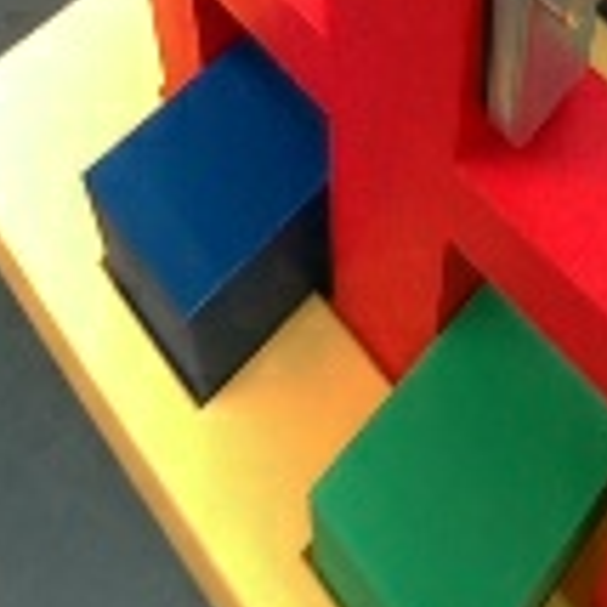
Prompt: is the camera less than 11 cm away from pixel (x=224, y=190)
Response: no

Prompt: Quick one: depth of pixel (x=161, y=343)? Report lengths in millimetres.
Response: 203

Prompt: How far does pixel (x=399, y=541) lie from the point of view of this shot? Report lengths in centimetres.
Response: 15.7

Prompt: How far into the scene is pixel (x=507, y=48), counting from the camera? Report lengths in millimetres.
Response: 122

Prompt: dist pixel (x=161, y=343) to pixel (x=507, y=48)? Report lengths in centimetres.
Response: 10.6

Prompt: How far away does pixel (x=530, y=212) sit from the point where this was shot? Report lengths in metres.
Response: 0.134

